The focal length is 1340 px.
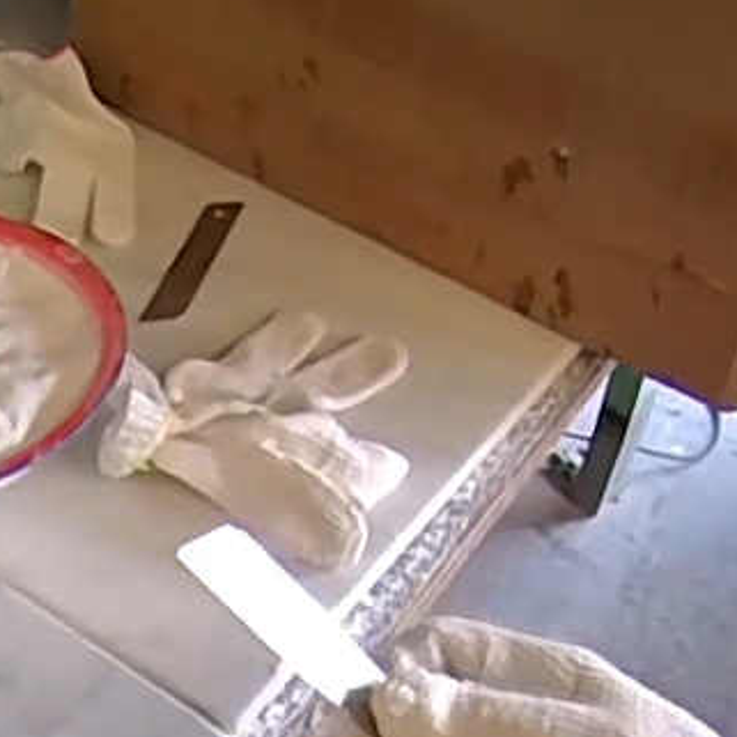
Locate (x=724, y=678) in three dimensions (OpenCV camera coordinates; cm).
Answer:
(40.1, 34.9, 150.0)

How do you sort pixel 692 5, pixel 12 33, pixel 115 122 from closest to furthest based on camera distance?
pixel 692 5, pixel 115 122, pixel 12 33

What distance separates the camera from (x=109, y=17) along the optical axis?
708 millimetres

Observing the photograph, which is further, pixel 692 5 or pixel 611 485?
pixel 611 485

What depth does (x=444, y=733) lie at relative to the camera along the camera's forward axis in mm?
341

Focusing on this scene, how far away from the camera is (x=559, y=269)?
61.0cm

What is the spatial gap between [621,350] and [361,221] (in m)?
0.145

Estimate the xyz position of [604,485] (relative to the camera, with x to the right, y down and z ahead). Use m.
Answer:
(0.270, 0.134, 1.526)

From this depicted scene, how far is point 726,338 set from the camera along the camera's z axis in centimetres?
57.9

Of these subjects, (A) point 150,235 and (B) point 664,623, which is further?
(B) point 664,623

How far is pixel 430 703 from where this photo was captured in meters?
0.342

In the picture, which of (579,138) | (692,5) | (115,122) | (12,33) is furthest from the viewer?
(12,33)

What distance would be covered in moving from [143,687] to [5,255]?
0.684 feet

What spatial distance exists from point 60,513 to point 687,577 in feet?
3.535

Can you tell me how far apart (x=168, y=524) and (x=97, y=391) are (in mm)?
59

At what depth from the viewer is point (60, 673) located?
48.1 centimetres

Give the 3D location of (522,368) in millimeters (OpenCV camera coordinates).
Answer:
(72, 0, 628)

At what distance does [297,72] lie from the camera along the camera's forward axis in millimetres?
649

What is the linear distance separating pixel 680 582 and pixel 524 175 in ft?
3.256

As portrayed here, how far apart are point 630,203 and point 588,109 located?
0.142ft

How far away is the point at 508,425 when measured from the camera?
1.972 feet

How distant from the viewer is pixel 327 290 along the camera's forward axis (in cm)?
65.3

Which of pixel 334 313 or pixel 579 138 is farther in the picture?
pixel 334 313
